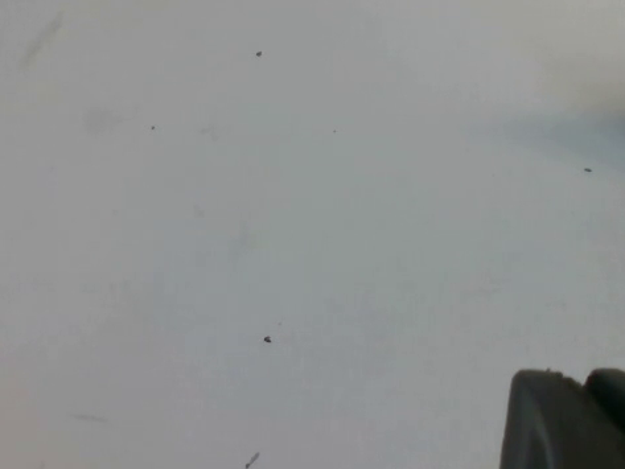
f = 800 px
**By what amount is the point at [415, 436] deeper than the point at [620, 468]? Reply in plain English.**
From the viewpoint, the point at [415, 436] is farther than the point at [620, 468] by approximately 13.7 centimeters.

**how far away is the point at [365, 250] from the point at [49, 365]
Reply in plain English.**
The distance separating the point at [49, 365] and the point at [365, 250] is roughly 10.3 centimeters.

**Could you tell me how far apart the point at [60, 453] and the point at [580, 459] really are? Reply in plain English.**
A string stretched from the point at [60, 453] to the point at [580, 459] would measure 16.9 centimeters.

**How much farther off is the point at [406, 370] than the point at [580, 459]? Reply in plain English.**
The depth of the point at [406, 370] exceeds that of the point at [580, 459] by 14.7 centimeters.

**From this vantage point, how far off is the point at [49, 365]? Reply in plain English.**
The range from the camera to the point at [49, 365] is 23.1 centimeters.

